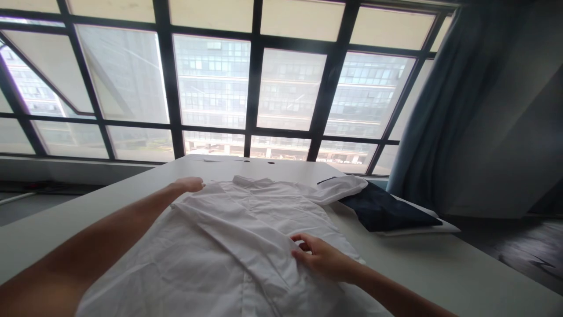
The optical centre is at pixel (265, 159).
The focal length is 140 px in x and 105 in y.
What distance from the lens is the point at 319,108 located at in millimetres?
1570

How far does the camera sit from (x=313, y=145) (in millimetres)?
1716

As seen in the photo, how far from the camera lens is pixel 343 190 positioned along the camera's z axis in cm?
54.1

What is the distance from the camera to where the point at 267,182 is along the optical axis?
68.7cm

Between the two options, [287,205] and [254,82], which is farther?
[254,82]

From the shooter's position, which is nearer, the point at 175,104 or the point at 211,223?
the point at 211,223

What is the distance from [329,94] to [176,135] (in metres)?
1.829

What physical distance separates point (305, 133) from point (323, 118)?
285mm

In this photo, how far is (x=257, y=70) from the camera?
4.622 feet

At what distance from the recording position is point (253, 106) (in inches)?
59.36

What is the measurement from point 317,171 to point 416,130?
1.438 metres

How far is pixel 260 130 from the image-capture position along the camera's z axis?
161.5cm

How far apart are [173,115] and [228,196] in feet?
4.981

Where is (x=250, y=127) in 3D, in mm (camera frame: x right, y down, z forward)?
(-166, -485, 1590)

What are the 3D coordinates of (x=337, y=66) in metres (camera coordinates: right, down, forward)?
(0.768, -1.303, 1.479)

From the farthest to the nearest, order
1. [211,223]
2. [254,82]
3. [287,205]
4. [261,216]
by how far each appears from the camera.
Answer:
1. [254,82]
2. [287,205]
3. [261,216]
4. [211,223]

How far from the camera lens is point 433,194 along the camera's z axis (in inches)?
66.87

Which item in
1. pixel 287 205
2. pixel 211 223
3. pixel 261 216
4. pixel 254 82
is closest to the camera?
pixel 211 223

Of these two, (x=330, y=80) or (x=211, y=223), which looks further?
(x=330, y=80)

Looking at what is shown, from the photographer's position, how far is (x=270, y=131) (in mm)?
1626

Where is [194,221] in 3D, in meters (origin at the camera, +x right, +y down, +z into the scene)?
(-0.190, 0.223, 0.380)

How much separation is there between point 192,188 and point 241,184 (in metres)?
0.266

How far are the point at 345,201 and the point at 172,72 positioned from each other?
6.198 feet
